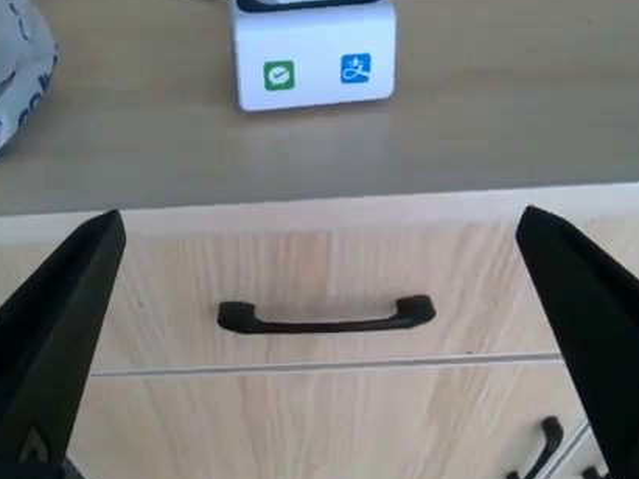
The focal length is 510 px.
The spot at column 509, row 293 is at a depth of 0.324 meters.
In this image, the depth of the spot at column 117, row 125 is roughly 0.316 meters.
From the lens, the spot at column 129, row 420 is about 0.388 meters away.
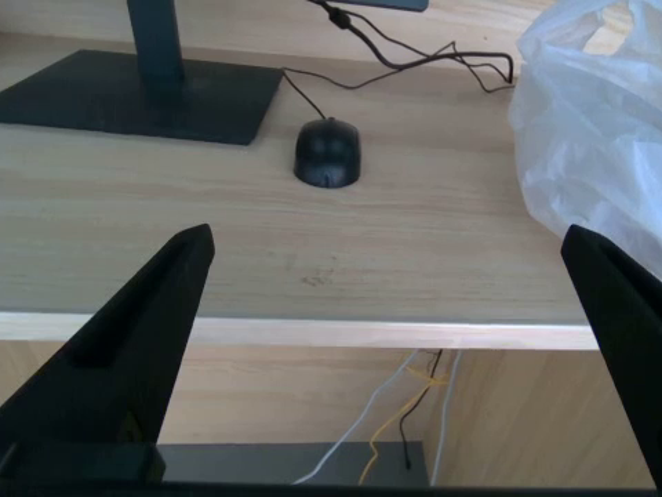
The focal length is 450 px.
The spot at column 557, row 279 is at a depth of 0.271 meters.
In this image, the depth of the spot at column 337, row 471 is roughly 1.045 meters.
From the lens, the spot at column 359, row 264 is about 0.271 meters away.
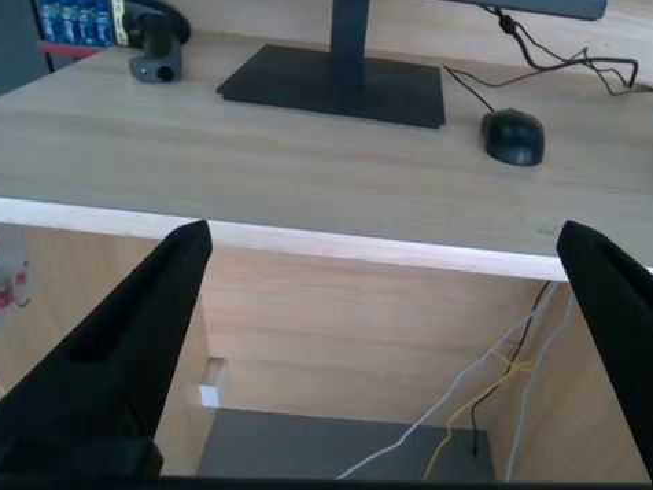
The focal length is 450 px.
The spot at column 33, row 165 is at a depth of 0.349 meters.
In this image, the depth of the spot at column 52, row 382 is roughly 0.076 meters.
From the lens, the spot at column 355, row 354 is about 1.021 meters away.
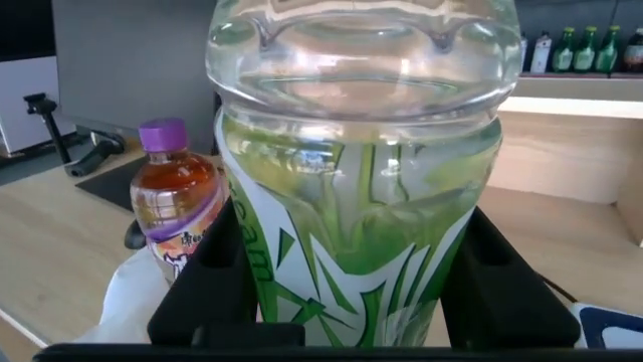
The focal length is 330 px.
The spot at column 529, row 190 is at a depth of 0.523 meters.
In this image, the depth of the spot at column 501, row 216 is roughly 0.470 meters.
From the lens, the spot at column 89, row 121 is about 0.661 meters away.
